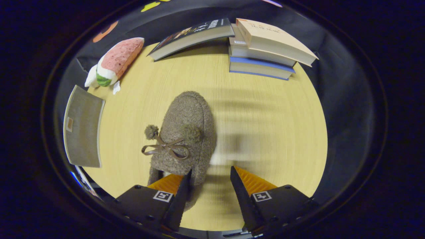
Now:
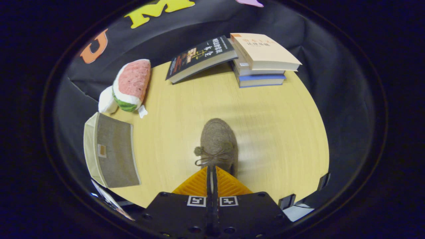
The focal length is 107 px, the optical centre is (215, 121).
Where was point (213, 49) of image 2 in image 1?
[207, 26]
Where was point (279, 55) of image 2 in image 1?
[289, 41]
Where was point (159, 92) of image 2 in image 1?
[139, 69]
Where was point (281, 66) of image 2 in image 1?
[288, 53]
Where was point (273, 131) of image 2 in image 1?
[261, 137]
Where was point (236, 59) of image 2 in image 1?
[232, 38]
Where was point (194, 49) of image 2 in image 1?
[189, 28]
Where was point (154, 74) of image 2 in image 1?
[143, 52]
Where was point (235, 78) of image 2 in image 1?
[227, 61]
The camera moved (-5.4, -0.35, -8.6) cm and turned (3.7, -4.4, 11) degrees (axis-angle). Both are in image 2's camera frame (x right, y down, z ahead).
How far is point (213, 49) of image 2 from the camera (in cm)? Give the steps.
In image 1: (207, 26)
Lens distortion: too large to triangulate
Depth ~ 27.2 cm
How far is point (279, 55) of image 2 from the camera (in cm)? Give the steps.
In image 1: (289, 41)
Lens distortion: too large to triangulate
Depth ~ 20.2 cm
